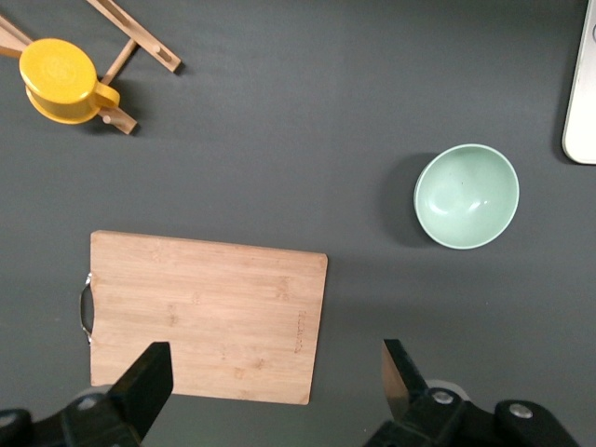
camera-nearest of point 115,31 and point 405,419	point 405,419
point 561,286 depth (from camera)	53.9 centimeters
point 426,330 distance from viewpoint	54.7 centimeters
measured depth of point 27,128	47.9 centimeters
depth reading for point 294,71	47.5 centimeters
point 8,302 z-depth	52.3 centimeters
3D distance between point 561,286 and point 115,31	72.1 centimeters
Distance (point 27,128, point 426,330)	63.2 centimeters
